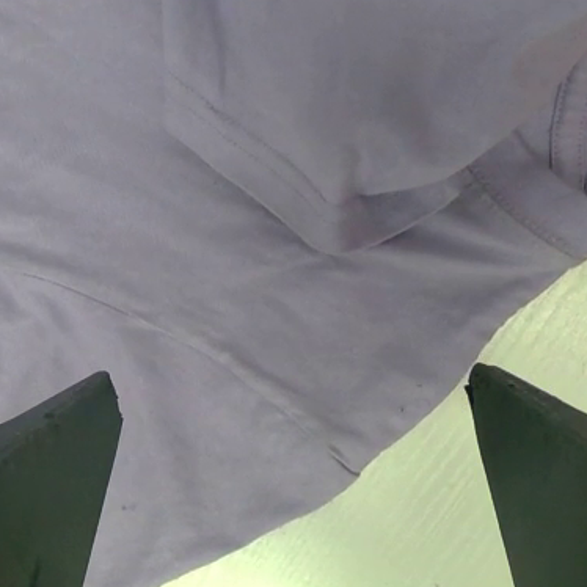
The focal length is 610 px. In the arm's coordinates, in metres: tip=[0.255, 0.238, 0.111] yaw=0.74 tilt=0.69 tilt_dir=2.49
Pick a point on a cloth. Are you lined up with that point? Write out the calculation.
Cloth: at (35, 105)
Going straight down, the gripper lands at: (332, 304)
Gap right in the picture ≈ -0.120 m
Gap up in the picture ≈ 0.080 m
Picture right, in the arm's axes = (cos(yaw), sin(yaw)) = (cos(0.74), sin(0.74)) = (0.738, 0.674)
Picture up, in the arm's axes = (-sin(yaw), cos(yaw)) = (-0.674, 0.738)
Move = gap right × picture right + gap up × picture up = -0.120 × (0.738, 0.674) + 0.080 × (-0.674, 0.738) = (-0.142, -0.022) m
Goal = tip + move = (0.255, 0.238) + (-0.142, -0.022) = (0.113, 0.216) m
Length of the move = √((-0.142)² + (-0.022)²) = 0.144 m
Lined up (within 0.02 m)? 0.144 ≥ 0.02, so no
